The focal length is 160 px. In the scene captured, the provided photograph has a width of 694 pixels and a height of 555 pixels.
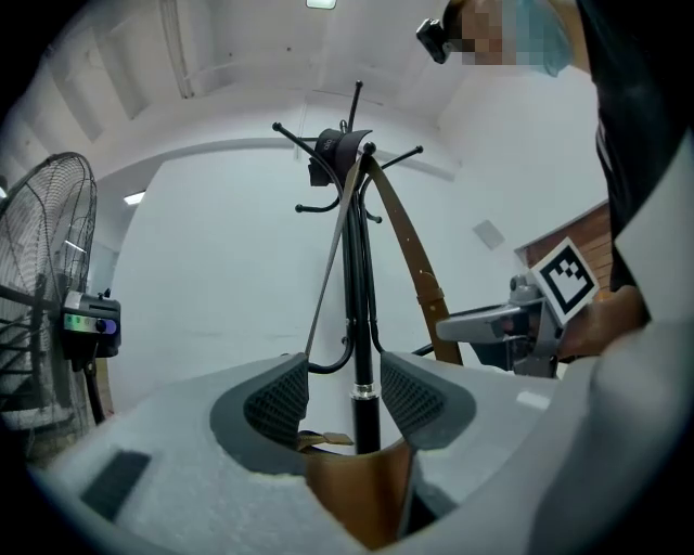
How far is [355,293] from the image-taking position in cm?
28.4

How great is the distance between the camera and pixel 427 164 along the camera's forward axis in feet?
3.54

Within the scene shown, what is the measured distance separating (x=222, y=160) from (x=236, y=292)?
864mm

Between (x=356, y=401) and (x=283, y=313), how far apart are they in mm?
448

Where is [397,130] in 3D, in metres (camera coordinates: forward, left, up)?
(1.154, -0.453, 1.302)

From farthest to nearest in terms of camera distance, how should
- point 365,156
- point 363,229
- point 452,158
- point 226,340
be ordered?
point 452,158 > point 226,340 > point 363,229 > point 365,156

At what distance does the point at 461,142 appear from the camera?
122.7 cm

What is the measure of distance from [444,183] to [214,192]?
1596mm

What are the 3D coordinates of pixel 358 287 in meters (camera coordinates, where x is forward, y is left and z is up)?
(0.286, -0.020, -0.022)

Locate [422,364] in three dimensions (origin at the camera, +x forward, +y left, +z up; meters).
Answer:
(0.071, -0.037, -0.044)

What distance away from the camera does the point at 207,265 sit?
58.0 centimetres

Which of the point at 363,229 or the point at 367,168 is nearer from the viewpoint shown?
the point at 367,168

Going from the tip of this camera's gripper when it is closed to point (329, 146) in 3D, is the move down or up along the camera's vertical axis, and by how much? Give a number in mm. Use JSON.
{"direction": "up", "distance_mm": 344}

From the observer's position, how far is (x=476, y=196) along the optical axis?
118.2 cm

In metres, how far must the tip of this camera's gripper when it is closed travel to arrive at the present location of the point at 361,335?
0.17

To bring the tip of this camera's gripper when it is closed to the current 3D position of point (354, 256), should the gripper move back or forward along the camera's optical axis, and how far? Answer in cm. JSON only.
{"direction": "forward", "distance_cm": 19.1}

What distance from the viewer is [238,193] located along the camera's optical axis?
707 mm

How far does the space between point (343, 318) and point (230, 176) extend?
0.98 meters

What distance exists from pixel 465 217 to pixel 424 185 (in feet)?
1.31

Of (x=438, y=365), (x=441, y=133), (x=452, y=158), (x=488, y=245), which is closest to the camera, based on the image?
(x=438, y=365)

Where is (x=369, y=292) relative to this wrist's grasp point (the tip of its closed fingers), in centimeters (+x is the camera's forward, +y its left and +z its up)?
(18.4, -3.2, 2.3)

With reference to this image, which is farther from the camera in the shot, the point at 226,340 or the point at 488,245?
the point at 488,245

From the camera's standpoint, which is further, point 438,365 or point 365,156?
point 365,156

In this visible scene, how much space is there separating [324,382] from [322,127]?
1527 millimetres

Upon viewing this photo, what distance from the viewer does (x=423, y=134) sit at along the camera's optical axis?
4.122 feet

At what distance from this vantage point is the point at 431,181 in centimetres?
108.6

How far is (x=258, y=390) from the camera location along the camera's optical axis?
0.05m
